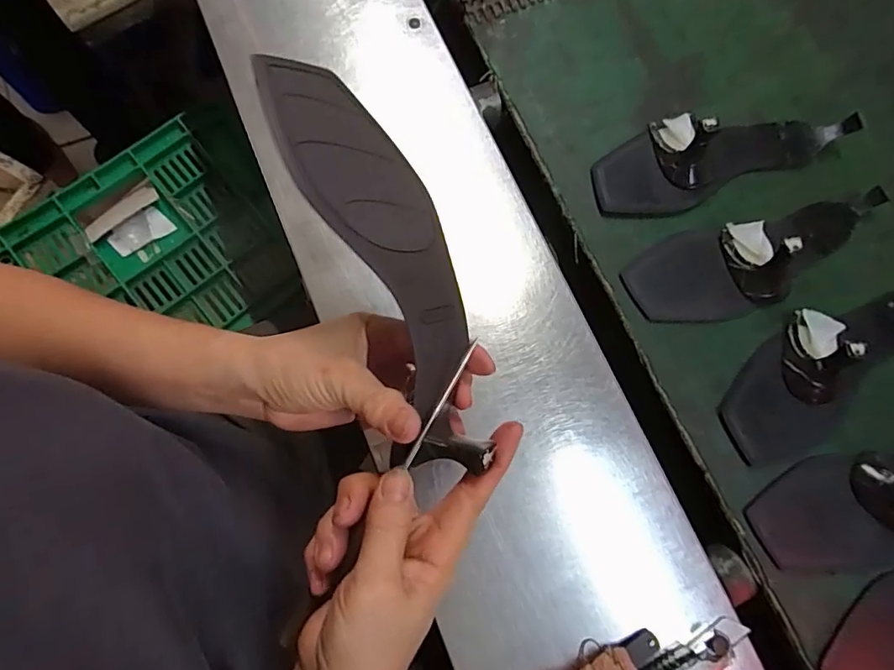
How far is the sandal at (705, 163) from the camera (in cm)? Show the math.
Endpoints: (596, 204), (861, 116)
Physical size ≈ 24.9 cm
Size in pixels = sqrt((861 - 596)^2 + (204 - 116)^2) = 279 px
Focal length ≈ 490 px
Distance from the camera = focal length * physical size / size in pixels = 490 * 24.9 / 279 = 43.7 cm
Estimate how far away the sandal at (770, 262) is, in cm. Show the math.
Endpoints: (627, 264), (886, 201)
Physical size ≈ 22.3 cm
Size in pixels = sqrt((886 - 627)^2 + (264 - 201)^2) = 267 px
Distance from the camera = focal length * physical size / size in pixels = 490 * 22.3 / 267 = 40.9 cm
